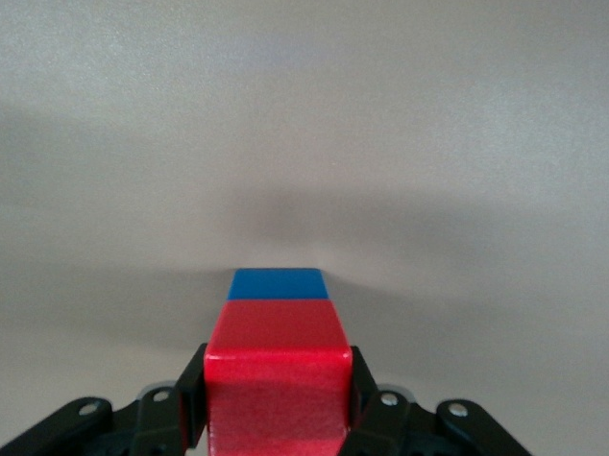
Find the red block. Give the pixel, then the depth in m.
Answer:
(277, 383), 0.126 m

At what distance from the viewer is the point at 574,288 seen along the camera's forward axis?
23.1cm

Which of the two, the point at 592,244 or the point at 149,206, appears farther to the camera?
the point at 592,244

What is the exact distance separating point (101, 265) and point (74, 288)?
0.068ft

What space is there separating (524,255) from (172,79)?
22.3 cm

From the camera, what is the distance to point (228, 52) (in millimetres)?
185

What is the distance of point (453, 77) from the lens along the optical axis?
7.73 inches

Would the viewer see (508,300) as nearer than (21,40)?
No

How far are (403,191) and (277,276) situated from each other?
85 mm

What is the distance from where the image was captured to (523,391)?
0.807 ft

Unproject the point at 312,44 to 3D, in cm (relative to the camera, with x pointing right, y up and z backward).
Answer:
(0.4, 9.3, -18.7)

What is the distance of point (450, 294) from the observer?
22.5 centimetres

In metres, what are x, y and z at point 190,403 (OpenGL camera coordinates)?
(-0.038, -0.059, -0.124)

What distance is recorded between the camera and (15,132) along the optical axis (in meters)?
0.19

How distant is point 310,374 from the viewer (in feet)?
0.41

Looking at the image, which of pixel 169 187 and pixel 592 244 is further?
pixel 592 244

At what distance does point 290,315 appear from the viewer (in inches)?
6.06

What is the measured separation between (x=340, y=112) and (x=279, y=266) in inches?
3.58
